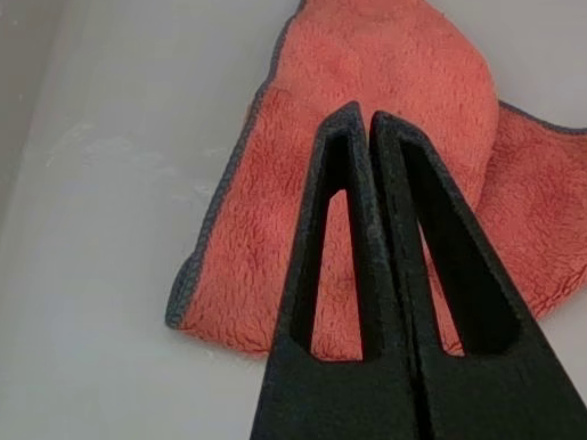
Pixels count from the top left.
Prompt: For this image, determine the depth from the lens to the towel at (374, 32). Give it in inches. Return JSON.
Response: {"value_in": 11.7}

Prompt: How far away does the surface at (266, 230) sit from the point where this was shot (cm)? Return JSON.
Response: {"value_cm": 26.4}

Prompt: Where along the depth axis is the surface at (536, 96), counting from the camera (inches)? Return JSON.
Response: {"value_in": 12.7}

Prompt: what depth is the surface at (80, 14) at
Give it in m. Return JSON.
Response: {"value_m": 0.348}

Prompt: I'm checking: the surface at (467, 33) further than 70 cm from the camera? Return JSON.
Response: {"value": false}

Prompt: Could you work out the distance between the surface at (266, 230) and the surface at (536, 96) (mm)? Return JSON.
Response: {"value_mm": 145}

